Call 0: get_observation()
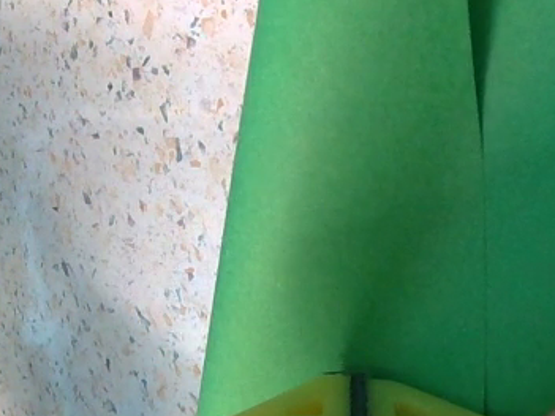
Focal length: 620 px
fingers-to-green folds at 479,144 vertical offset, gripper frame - Up 44 mm
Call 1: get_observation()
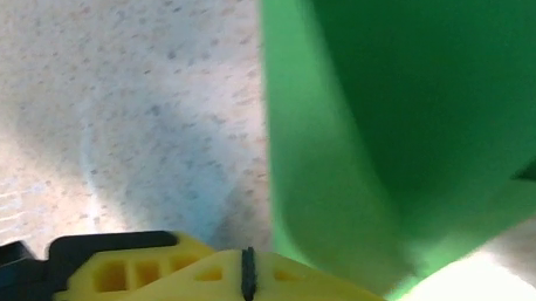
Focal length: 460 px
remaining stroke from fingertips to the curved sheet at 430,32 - 22 mm
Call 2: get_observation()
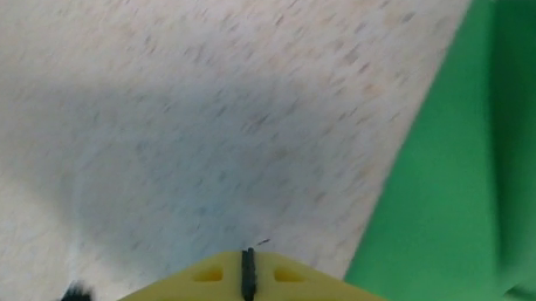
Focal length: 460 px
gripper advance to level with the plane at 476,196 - 57 mm
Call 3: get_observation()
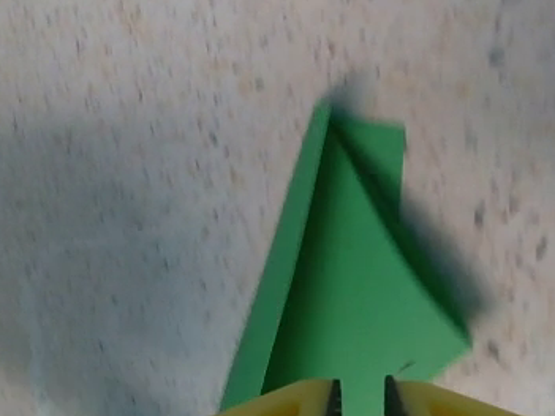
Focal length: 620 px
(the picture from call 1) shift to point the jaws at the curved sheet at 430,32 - Right 36 mm / up 45 mm
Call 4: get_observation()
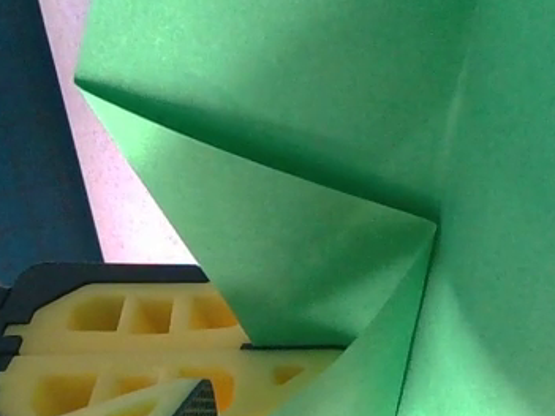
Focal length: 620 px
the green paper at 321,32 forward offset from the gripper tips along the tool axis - 14 mm
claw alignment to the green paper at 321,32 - Left 6 mm / up 54 mm
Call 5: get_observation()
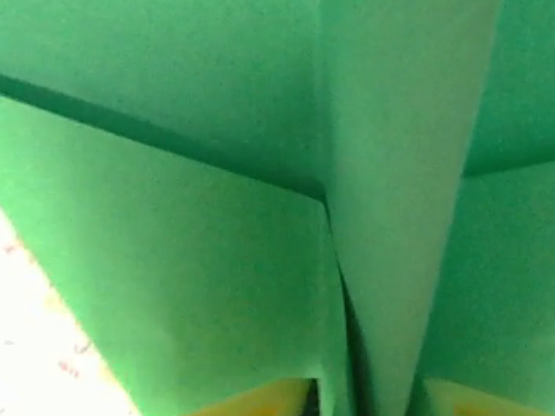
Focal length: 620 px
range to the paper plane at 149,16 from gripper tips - 64 mm
